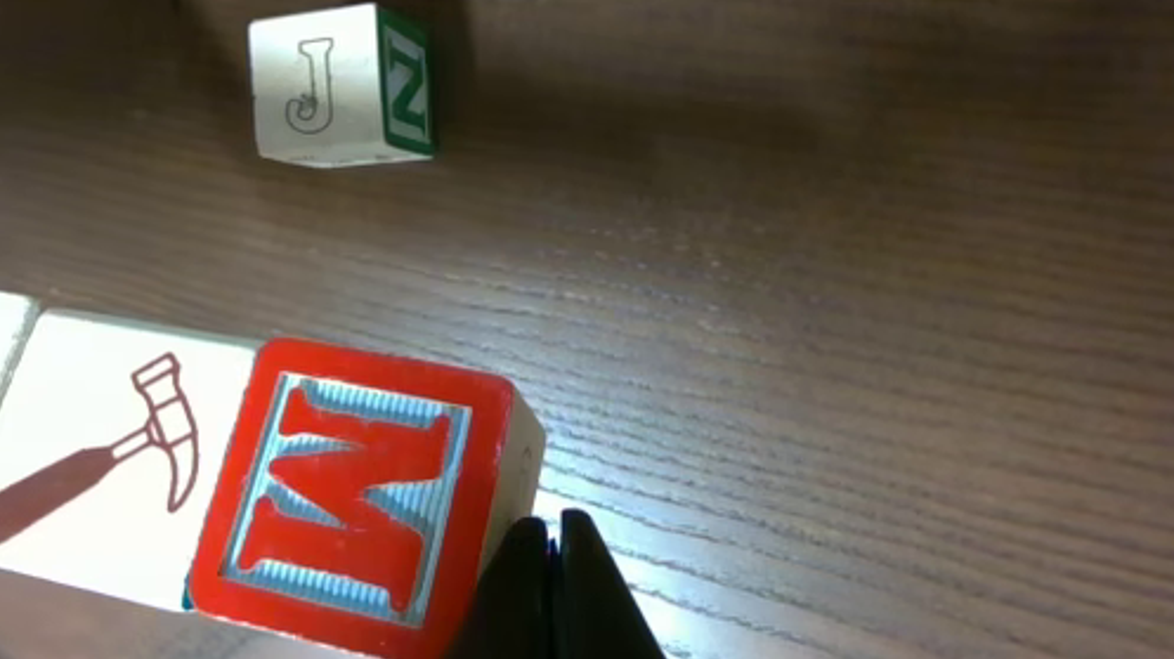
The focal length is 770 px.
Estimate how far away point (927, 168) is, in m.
0.160
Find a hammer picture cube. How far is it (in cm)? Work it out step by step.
Pixel: (83, 504)
Endpoints: (63, 581), (137, 322)
Apparent size = sqrt((137 - 63)^2 + (581 - 322)^2) = 269 px
Real size: about 3.1 cm
Depth = focal length * real size / apparent size = 770 * 3.1 / 269 = 8.9 cm
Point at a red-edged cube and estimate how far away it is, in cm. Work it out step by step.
Pixel: (379, 480)
Endpoints: (335, 643), (405, 359)
Apparent size = sqrt((405 - 335)^2 + (643 - 359)^2) = 292 px
Real size: about 3.0 cm
Depth = focal length * real size / apparent size = 770 * 3.0 / 292 = 7.9 cm
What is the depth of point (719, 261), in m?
0.172
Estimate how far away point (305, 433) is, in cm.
8.4
